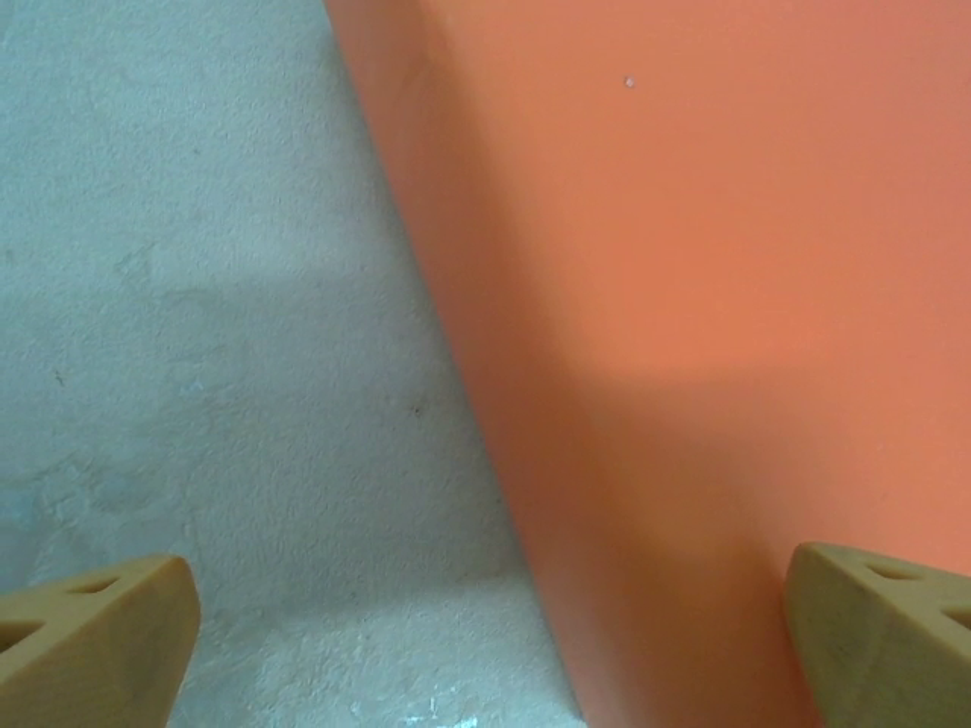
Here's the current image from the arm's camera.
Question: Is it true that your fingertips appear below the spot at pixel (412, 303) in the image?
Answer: yep

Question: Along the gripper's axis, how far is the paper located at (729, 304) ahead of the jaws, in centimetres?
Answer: 3.1 cm

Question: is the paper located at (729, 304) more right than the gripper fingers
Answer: yep

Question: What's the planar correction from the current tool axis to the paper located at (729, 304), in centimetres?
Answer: right 4.4 cm, up 3.4 cm

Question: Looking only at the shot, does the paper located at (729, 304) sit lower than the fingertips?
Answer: nope

